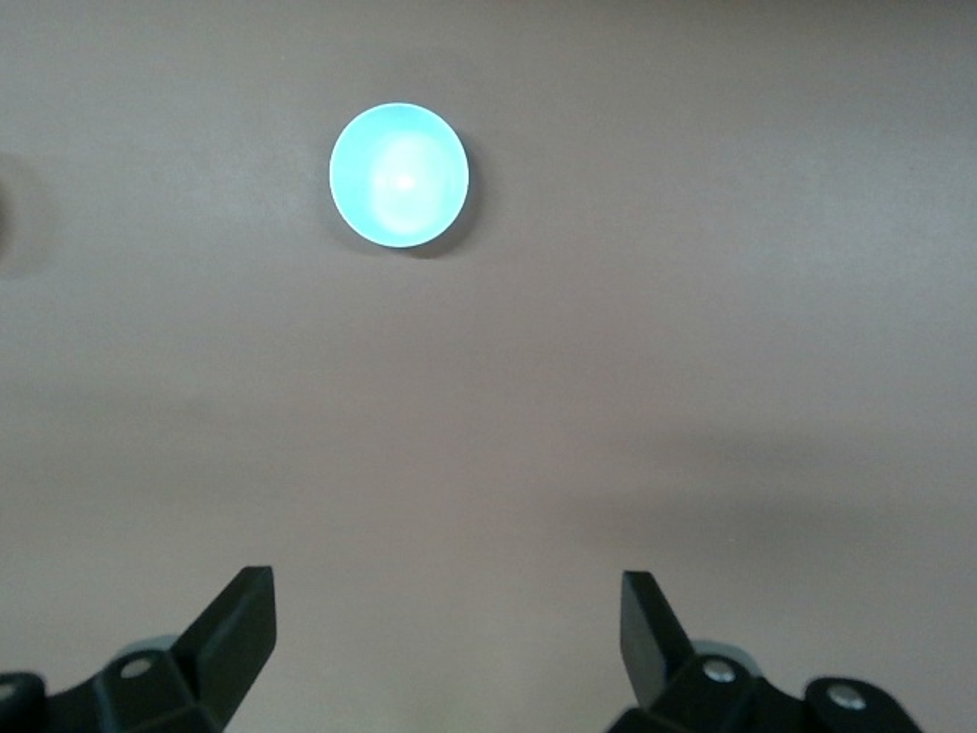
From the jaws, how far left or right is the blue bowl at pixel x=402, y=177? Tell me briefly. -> About 2.7 inches left.
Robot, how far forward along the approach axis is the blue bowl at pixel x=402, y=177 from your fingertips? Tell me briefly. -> I'd say 15.7 inches.
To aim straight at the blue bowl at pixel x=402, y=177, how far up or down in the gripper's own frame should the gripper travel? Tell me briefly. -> Jog 7.4 inches up.
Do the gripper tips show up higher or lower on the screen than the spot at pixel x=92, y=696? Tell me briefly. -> The gripper tips are higher in the photo.
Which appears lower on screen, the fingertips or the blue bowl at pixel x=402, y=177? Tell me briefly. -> In the image, the fingertips appear lower than the blue bowl at pixel x=402, y=177.
